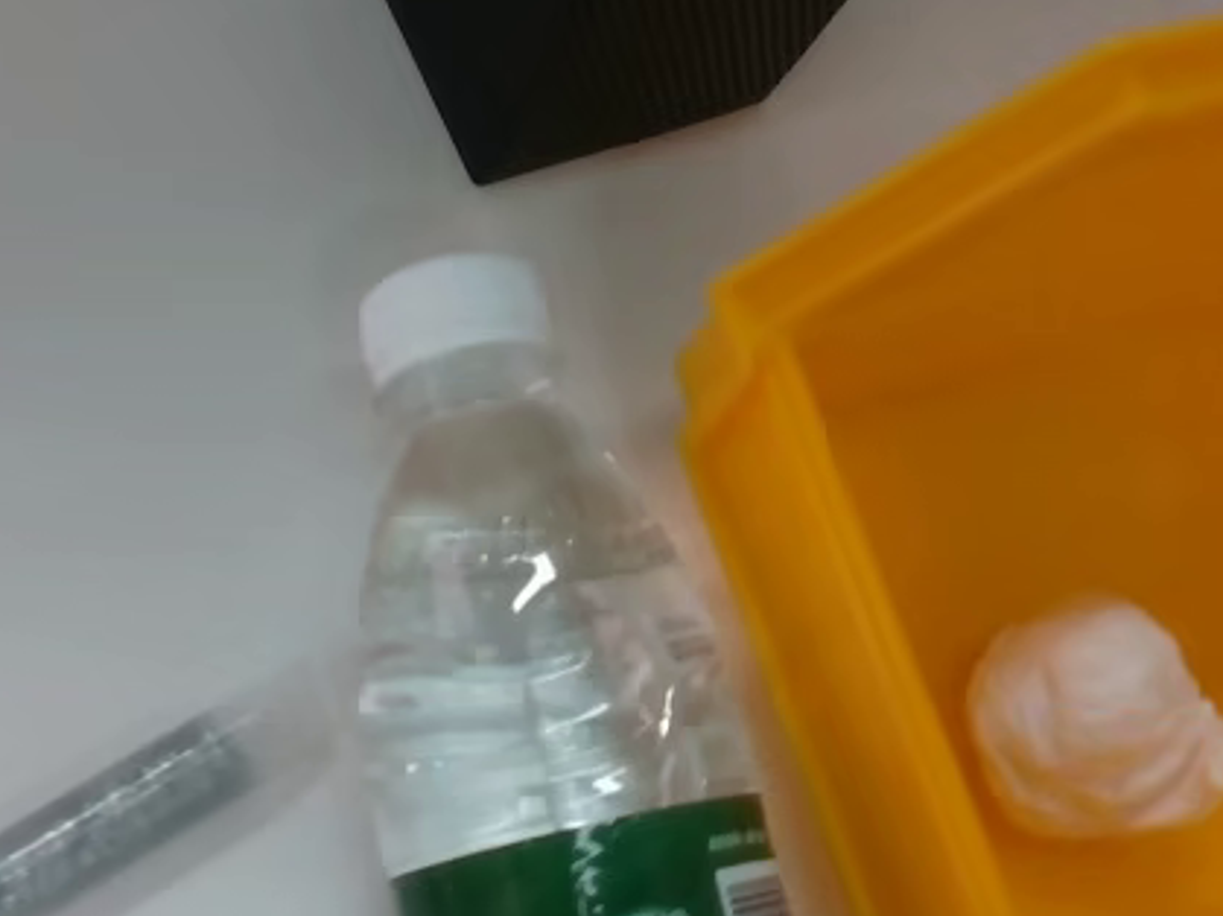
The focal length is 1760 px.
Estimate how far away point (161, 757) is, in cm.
29.0
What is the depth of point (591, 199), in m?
0.35
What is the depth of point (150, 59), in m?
0.34
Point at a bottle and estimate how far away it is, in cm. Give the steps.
Position in the image: (547, 719)
Opposite edges: (368, 782), (725, 692)
Size in pixels = sqrt((725 - 368)^2 + (782 - 692)^2) = 368 px
Actual size ≈ 5.6 cm
Depth = focal length * actual size / size in pixels = 1760 * 5.6 / 368 = 26.8 cm
